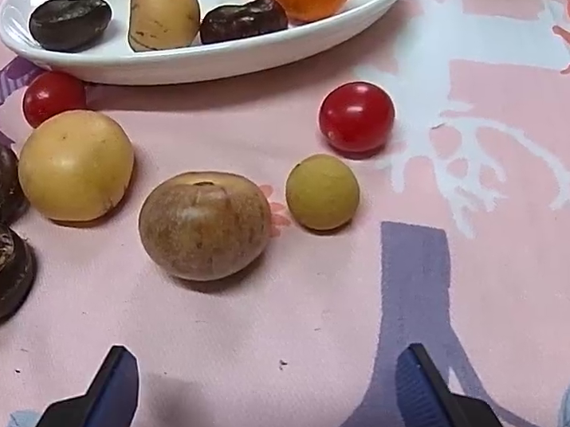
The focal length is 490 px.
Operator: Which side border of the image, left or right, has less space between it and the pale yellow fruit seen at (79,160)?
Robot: left
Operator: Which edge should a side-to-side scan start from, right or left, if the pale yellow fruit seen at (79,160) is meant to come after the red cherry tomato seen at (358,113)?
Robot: right
